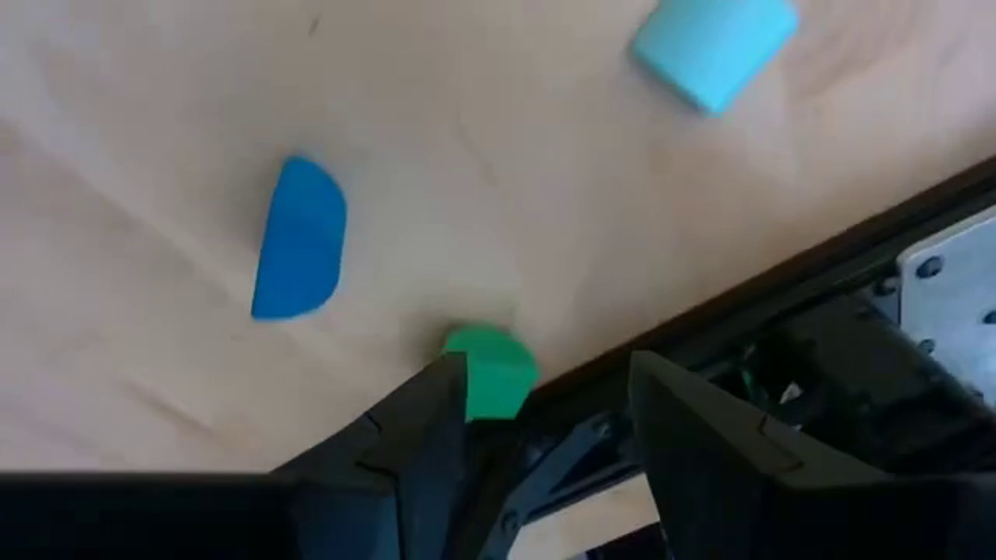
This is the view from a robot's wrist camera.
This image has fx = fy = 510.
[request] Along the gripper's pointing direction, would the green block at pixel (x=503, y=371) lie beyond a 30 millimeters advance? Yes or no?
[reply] yes
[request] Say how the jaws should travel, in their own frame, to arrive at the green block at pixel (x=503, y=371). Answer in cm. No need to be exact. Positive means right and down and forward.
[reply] (-1, 4, 7)
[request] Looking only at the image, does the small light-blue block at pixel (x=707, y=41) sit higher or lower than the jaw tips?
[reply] higher
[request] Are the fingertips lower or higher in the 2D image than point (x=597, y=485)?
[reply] higher
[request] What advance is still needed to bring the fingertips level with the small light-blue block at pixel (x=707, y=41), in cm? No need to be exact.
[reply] 5
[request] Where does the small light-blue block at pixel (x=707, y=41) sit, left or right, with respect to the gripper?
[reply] right
